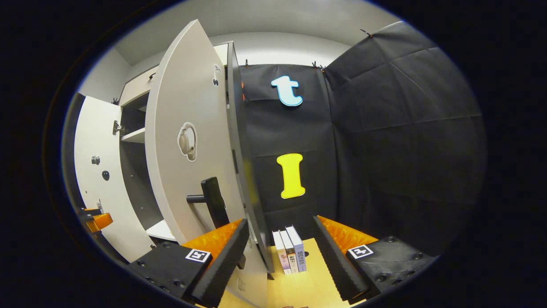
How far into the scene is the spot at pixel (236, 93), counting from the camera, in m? 0.394 m
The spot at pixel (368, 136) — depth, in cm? 66.9 cm
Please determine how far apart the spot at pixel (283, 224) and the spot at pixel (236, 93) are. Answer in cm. 94.2 cm
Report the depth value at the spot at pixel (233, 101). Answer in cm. 34.8 cm
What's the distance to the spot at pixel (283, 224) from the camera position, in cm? 89.9 cm
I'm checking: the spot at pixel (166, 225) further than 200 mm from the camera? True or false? True
